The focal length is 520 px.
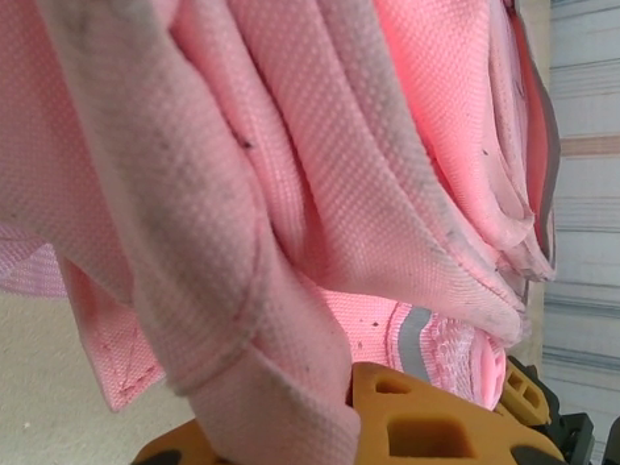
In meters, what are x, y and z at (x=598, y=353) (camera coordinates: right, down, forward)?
(0.385, 0.162, 0.675)

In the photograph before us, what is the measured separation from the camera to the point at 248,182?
2.37 inches

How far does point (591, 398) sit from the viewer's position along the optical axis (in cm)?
68.0

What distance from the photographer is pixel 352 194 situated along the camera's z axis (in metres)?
0.066

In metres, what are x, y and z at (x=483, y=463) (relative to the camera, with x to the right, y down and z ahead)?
(0.021, 0.027, 0.061)

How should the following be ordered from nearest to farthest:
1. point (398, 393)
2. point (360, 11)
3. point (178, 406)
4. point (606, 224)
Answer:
1. point (360, 11)
2. point (398, 393)
3. point (178, 406)
4. point (606, 224)

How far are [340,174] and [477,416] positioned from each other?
0.127 ft

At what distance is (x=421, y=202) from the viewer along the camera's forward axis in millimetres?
70

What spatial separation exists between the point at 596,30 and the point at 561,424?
612 mm

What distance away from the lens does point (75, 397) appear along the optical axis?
0.193 meters

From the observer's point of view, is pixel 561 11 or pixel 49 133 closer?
pixel 49 133

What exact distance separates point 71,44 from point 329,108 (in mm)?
28

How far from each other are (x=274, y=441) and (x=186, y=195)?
29 mm

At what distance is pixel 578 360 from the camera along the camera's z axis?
690 mm

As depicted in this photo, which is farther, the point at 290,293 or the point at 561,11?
the point at 561,11

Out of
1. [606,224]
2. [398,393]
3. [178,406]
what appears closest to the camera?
[398,393]

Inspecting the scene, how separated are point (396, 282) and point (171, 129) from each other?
0.041 metres

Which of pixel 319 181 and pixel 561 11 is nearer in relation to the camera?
pixel 319 181

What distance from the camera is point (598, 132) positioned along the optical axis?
0.673 meters

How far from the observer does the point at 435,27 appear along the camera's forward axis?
0.074m

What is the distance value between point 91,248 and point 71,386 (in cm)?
14.7

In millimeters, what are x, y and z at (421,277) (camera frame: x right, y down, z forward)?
(17, 7, 78)

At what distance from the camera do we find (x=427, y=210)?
71 mm
